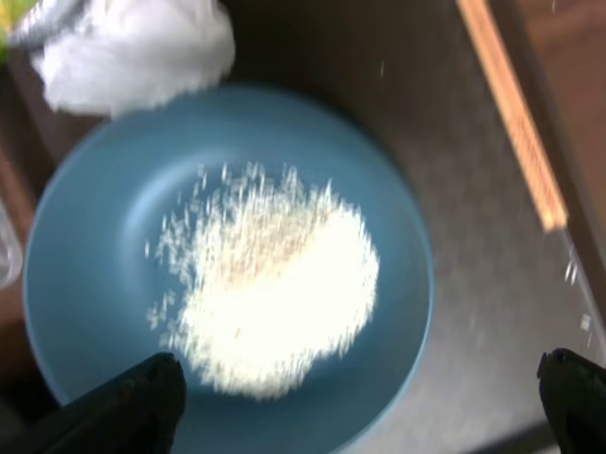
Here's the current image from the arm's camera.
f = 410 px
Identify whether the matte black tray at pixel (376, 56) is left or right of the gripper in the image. Pretty sure it's right.
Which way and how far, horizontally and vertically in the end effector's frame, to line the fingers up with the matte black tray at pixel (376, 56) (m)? The sideways and vertical offset from the gripper's axis to the matte black tray at pixel (376, 56) is 0.011 m to the right and 0.057 m up.
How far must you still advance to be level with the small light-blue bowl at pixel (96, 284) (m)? About 0.118 m.
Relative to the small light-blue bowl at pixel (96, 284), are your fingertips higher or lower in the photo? The fingertips are lower in the photo.
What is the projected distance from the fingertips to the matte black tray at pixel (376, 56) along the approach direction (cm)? 19.7 cm ahead.
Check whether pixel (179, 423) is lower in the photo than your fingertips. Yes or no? Yes.
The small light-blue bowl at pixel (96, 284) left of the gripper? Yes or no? yes
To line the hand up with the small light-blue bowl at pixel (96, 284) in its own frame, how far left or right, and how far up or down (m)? Shift 0.146 m to the left and 0.056 m down.
